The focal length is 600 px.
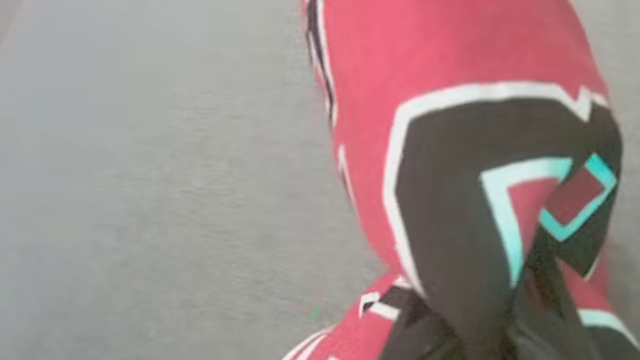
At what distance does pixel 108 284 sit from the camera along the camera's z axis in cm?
42.8

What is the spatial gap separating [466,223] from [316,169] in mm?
285

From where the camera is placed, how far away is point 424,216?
8.0 cm

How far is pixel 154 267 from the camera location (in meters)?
0.408

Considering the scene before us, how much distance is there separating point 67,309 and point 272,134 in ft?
0.586

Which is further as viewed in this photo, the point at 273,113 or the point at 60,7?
the point at 60,7

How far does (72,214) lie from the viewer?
0.480 m

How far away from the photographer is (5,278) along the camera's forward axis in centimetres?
49.9

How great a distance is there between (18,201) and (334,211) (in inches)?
11.74

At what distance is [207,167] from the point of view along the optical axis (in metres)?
0.417

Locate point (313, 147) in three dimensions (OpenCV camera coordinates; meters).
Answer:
(-0.003, -0.019, 0.370)

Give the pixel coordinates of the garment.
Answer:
(455, 64)

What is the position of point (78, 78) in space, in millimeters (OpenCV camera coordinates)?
(-192, -83, 561)

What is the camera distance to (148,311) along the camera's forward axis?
0.398m

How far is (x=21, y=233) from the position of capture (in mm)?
509

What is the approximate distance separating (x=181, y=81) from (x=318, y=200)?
17.6 cm

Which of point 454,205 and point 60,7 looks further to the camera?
point 60,7

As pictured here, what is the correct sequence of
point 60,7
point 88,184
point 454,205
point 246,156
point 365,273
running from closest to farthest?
point 454,205 < point 365,273 < point 246,156 < point 88,184 < point 60,7
